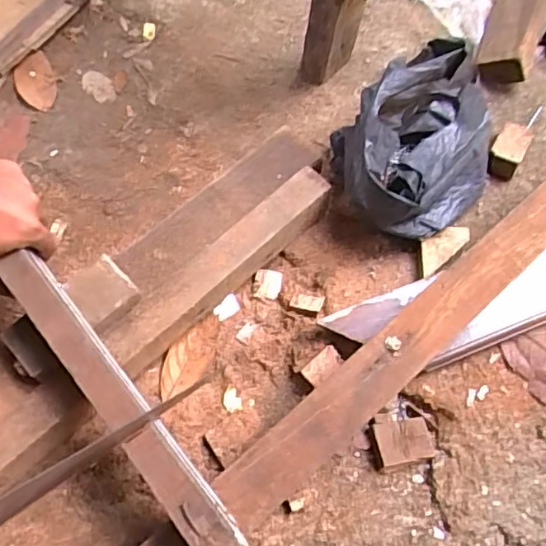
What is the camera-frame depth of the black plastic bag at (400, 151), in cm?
62.8
